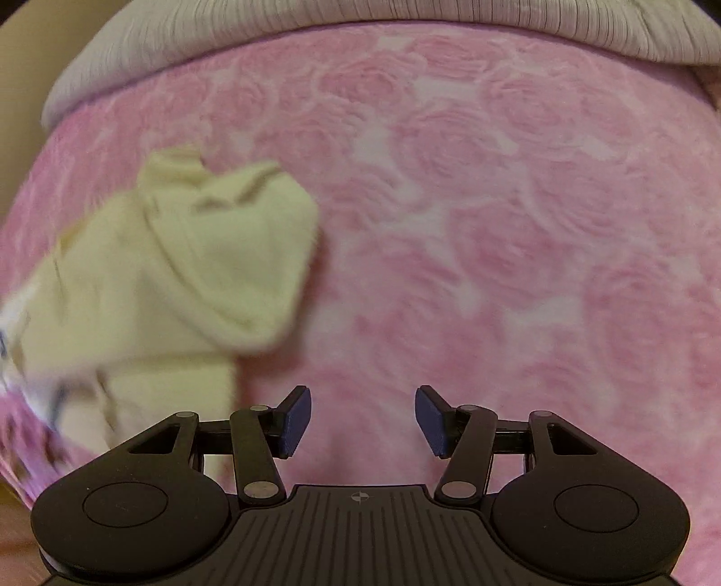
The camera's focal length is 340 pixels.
**Quick one: the point at x=320, y=200 nearer the lens than the point at x=113, y=146?**
yes

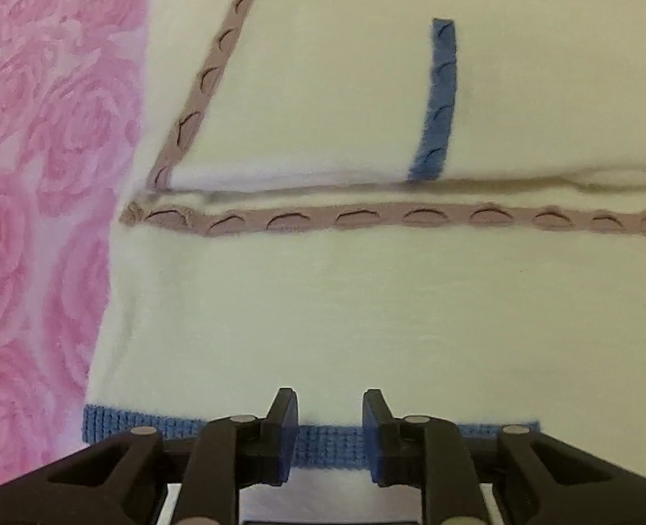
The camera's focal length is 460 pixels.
**Quick one: the point at x=276, y=338 nearer the lens than the point at x=99, y=232?**
yes

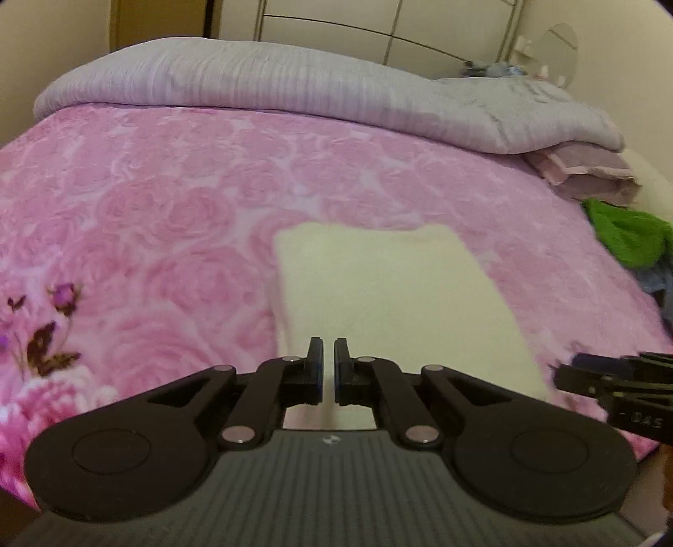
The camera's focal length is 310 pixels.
**Quick one: the point at x=356, y=397 nearer the lens than the point at x=559, y=60?**
yes

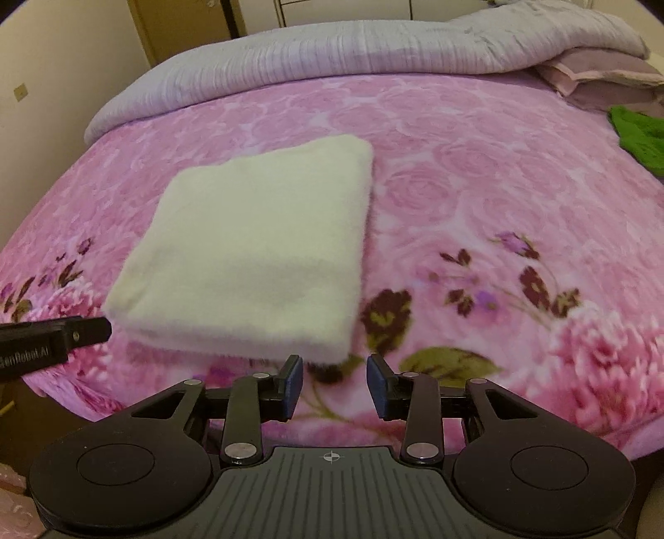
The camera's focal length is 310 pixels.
**Quick one: the point at x=127, y=117 nearer the lens than the point at x=176, y=263?**
no

